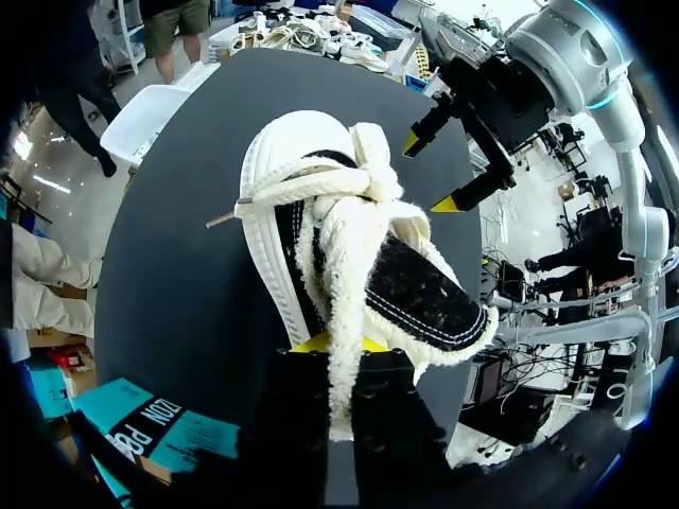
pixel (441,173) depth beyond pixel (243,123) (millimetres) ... 88
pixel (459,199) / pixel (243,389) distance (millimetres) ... 361
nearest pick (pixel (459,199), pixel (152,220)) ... pixel (459,199)
